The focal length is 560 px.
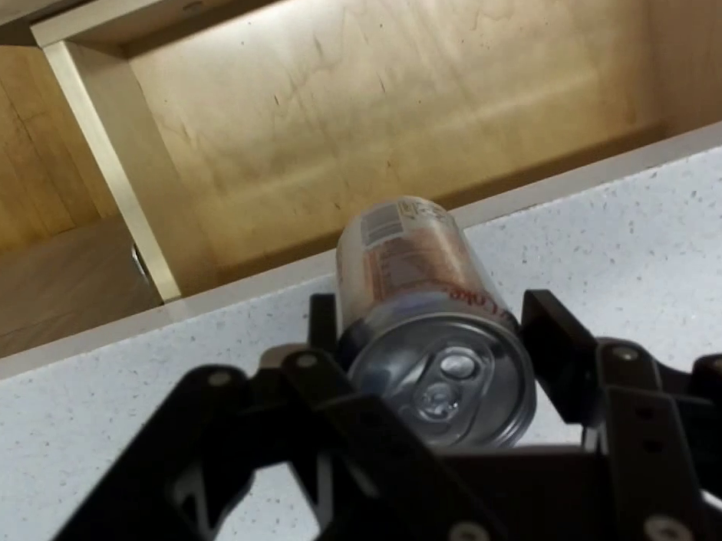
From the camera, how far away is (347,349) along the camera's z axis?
0.153m

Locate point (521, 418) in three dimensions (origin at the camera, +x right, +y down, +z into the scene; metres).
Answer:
(0.044, 0.041, 0.159)

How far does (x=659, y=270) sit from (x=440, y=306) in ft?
0.590

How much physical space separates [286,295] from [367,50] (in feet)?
0.657

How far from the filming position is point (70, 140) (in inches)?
43.82

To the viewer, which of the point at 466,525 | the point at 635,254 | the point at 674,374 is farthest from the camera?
the point at 635,254

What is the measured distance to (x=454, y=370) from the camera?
153 mm

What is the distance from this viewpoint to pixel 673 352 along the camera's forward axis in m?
0.298

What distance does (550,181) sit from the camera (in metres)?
0.287

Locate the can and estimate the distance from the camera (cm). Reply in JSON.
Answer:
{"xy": [403, 262], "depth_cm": 17.4}

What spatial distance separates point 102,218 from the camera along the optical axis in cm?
111.2

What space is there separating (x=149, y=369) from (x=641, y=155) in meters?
0.267

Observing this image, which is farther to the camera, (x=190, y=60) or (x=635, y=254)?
(x=190, y=60)

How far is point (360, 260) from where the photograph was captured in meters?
0.188

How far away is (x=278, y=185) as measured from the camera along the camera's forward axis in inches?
16.08

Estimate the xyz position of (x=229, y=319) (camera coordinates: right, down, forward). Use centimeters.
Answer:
(-6.5, 2.4, 27.2)

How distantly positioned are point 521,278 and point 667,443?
0.620 feet
